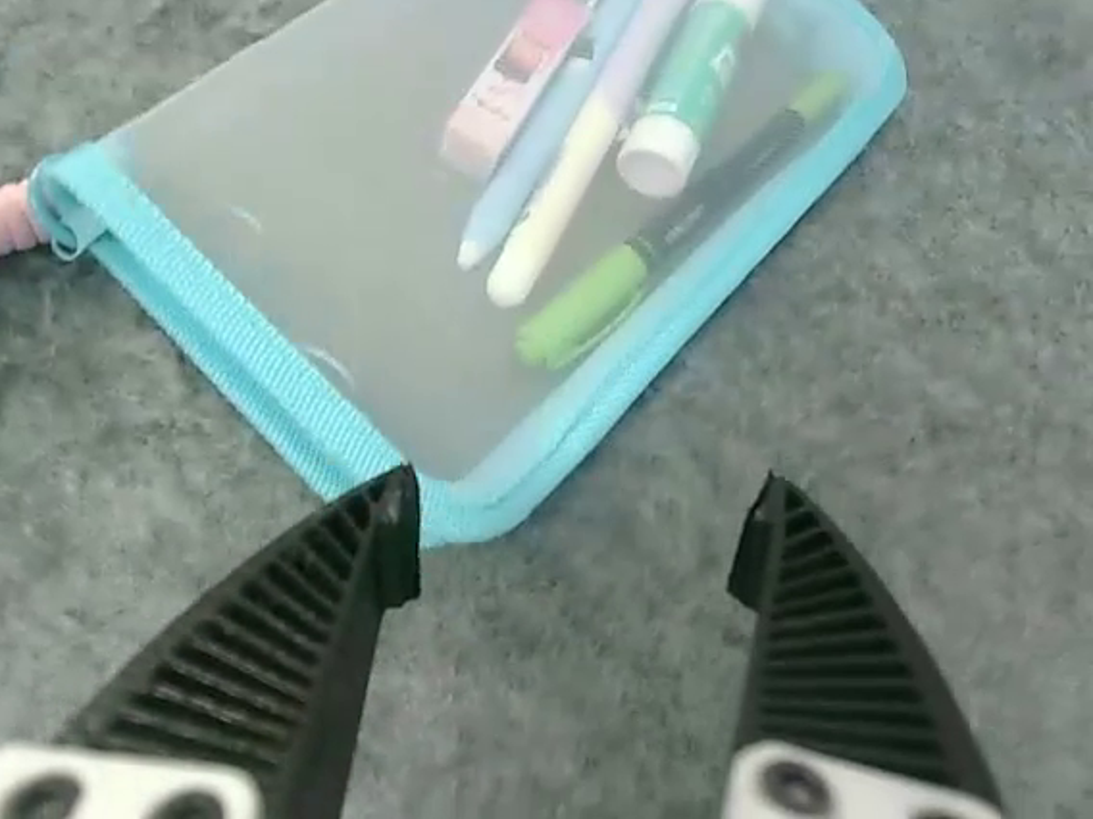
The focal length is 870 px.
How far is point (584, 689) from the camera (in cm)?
19.5
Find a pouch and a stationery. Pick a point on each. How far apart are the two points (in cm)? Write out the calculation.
Pouch: pixel (306, 264), depth ≈ 21.9 cm
Stationery: pixel (632, 110), depth ≈ 25.4 cm
Offset in the image plane ≈ 10.0 cm
Depth offset = 25.4 − 21.9 = 3.5 cm
Total distance = √(offset in the image plane² + depth offset²) = √(10.0² + 3.5²) = 10.6 cm
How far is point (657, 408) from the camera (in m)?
0.222
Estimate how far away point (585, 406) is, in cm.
20.1
